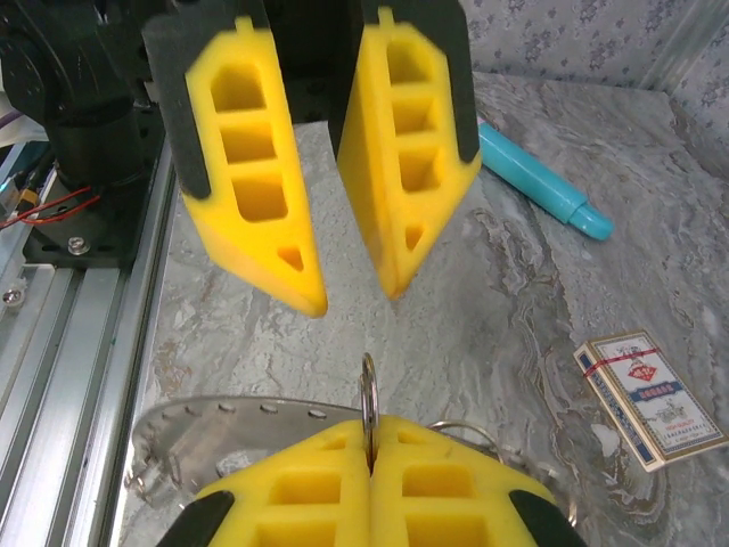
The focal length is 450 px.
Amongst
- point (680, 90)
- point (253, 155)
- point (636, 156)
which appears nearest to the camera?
point (253, 155)

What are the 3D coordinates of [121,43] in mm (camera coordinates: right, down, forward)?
(-65, -61, 117)

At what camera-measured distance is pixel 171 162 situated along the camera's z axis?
0.40 metres

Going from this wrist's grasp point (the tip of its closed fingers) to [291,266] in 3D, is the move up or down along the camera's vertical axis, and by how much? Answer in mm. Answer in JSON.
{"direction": "up", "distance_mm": 37}

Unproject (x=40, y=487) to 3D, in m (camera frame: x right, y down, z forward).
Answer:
(-0.165, 0.108, 0.223)

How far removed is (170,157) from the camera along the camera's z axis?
0.40 m

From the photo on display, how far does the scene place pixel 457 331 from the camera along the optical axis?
13.00 inches

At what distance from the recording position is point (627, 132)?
1.951 ft

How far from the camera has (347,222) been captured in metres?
0.39

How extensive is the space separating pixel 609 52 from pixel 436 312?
61.7 cm

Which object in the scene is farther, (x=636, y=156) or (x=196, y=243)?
(x=636, y=156)

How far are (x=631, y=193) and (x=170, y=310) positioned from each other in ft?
1.60

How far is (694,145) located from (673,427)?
0.49 m

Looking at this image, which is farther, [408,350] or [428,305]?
[428,305]

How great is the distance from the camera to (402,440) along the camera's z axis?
0.268ft

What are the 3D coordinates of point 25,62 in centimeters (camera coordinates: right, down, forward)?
(-19.6, -12.2, 25.3)

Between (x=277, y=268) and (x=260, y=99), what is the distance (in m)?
0.04

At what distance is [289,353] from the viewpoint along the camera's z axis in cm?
29.5

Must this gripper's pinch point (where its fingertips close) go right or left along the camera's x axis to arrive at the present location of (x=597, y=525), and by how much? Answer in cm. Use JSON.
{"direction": "right", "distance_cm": 13.4}

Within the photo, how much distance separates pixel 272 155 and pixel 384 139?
0.03 m

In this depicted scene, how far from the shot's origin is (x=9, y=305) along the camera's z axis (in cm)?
28.1

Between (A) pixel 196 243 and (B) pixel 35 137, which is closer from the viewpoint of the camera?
(A) pixel 196 243

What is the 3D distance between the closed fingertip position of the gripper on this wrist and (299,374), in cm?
20.0

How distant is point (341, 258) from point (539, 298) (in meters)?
0.17

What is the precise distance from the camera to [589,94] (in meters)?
0.66

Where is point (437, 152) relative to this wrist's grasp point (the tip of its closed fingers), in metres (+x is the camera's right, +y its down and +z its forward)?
(0.016, -0.065, 0.014)

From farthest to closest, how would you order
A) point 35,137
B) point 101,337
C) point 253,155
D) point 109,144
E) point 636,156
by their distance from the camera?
point 636,156 → point 35,137 → point 109,144 → point 101,337 → point 253,155
